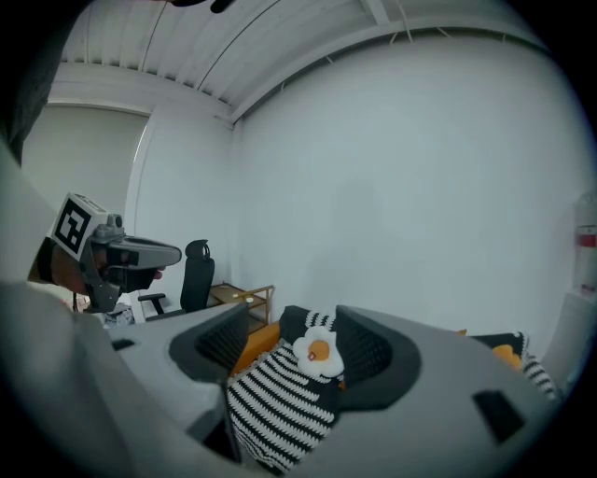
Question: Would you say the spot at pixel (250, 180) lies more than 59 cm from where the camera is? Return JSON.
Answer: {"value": true}

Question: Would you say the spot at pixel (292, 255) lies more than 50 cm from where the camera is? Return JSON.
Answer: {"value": true}

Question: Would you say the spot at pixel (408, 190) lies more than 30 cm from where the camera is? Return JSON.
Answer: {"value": true}

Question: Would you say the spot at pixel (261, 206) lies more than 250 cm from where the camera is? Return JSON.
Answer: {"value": false}

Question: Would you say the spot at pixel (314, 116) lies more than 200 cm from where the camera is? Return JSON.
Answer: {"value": false}

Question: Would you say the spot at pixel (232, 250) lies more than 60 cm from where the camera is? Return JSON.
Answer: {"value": true}

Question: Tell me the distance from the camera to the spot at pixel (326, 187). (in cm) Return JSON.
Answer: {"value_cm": 85.6}

